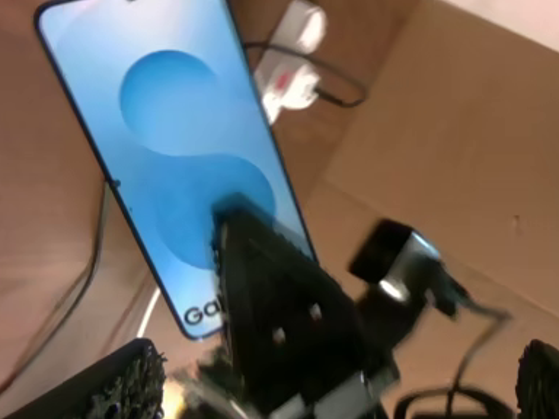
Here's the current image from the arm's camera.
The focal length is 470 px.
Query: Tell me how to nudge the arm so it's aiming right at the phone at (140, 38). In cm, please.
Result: left: 8.4 and up: 4.6
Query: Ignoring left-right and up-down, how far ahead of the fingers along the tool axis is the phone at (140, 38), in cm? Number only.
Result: 13.2
